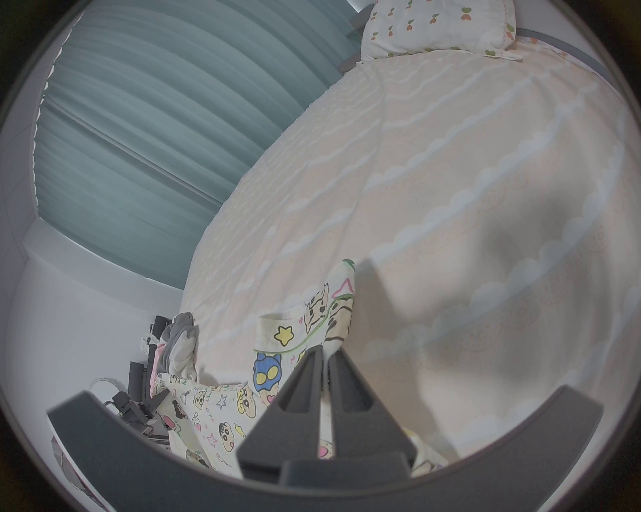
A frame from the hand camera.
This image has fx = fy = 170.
Of the spot at pixel column 353, row 143 and the spot at pixel column 227, row 173, which is a longer way from the camera? Format: JSON

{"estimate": "spot at pixel column 227, row 173"}

How distant is the spot at pixel column 196, row 289 from the spot at pixel column 181, row 276? I need it in m. Format: JSON

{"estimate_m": 1.796}

How far is the spot at pixel column 420, row 243 from the spot at pixel column 354, row 235? I need it in m. Format: JSON

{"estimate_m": 0.066}

Give the 3D distance separating the spot at pixel column 353, row 143 and the spot at pixel column 227, row 173. I need it in m. Format: JSON

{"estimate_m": 1.230}

